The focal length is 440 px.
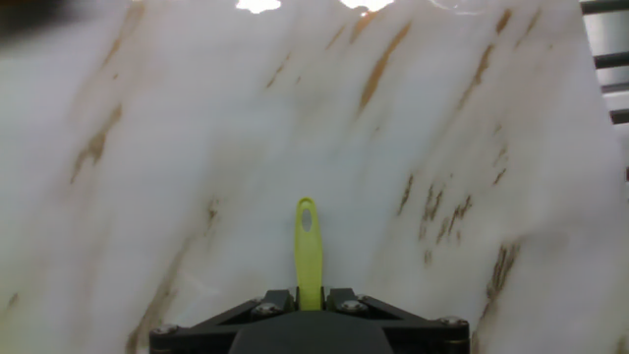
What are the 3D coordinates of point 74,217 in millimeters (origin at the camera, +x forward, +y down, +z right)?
(266, 27, -145)

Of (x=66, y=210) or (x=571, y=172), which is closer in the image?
(x=66, y=210)

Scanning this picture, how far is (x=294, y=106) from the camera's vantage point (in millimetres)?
285

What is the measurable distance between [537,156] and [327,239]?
14.9 cm

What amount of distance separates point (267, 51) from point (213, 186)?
0.306ft

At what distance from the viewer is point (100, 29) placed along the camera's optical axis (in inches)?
11.00

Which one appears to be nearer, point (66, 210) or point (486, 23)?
point (66, 210)

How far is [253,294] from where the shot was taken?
270mm

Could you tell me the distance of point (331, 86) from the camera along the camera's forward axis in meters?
0.288

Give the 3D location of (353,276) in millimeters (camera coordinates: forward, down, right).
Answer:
(276, 65, 22)

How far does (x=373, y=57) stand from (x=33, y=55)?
0.212 metres

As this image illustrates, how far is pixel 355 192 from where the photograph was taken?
282 millimetres

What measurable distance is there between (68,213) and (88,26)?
117mm

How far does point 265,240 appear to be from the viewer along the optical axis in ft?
0.899

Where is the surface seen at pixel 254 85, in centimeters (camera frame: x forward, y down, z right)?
(28.4, -5.6, -4.1)

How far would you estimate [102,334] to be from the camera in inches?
10.25

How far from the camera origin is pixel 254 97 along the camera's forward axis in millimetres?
283

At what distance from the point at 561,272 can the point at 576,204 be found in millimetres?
46

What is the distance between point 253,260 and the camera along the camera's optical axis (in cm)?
27.2

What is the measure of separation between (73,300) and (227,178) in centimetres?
11.3

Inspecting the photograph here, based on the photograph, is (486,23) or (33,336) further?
(486,23)
